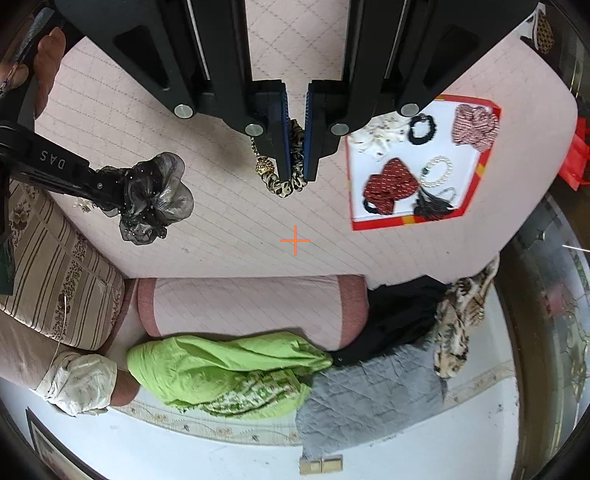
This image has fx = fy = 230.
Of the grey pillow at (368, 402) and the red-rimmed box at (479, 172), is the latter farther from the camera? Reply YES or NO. NO
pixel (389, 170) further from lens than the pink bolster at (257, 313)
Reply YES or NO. NO
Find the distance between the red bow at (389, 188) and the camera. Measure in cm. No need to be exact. 34 centimetres
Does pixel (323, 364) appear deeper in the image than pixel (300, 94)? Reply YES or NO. YES
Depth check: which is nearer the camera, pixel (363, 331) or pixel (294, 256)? pixel (294, 256)
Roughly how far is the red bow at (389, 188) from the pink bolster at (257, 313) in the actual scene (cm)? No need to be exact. 51 centimetres
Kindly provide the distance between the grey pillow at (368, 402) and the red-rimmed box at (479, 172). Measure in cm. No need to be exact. 75 centimetres
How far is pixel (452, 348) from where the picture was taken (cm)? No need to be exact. 62 centimetres
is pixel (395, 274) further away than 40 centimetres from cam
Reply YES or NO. YES
